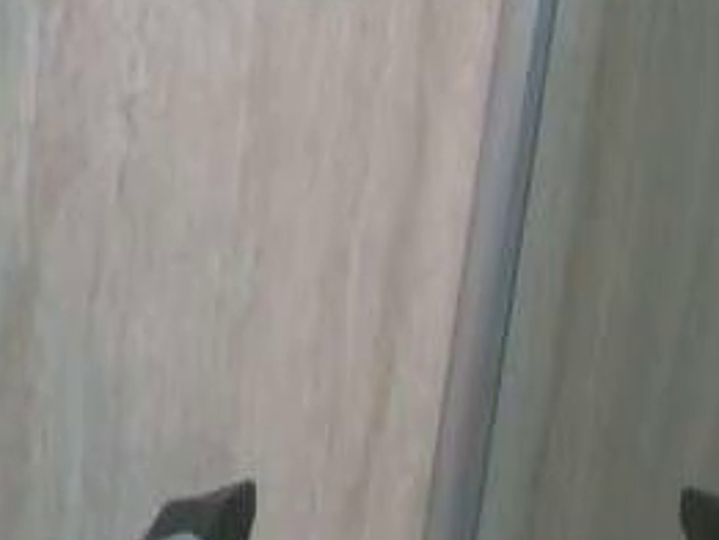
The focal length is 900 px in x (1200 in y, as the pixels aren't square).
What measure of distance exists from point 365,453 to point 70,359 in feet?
0.865

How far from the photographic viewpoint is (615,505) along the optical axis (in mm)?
715

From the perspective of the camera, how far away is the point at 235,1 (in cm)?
62.7

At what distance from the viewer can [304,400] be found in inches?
28.28

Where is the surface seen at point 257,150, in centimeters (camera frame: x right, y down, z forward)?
(-7.2, -6.6, 65.7)

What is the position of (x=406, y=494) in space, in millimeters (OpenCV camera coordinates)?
(44, 148, 799)

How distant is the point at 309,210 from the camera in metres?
0.693

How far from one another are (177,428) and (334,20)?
254mm

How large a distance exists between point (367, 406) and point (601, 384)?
0.198m

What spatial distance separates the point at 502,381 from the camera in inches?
31.04

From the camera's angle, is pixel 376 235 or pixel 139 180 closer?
pixel 139 180

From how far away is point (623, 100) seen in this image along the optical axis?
29.35 inches

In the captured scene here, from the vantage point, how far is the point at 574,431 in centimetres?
75.2

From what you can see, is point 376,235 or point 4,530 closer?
point 4,530

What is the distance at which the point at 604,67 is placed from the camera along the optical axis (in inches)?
29.34

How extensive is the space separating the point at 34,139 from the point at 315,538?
0.333 m

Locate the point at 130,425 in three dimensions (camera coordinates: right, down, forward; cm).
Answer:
(-15.4, 7.9, 63.3)

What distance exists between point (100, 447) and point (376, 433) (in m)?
0.240

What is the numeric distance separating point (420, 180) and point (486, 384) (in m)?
0.149

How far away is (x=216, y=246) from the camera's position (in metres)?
0.649
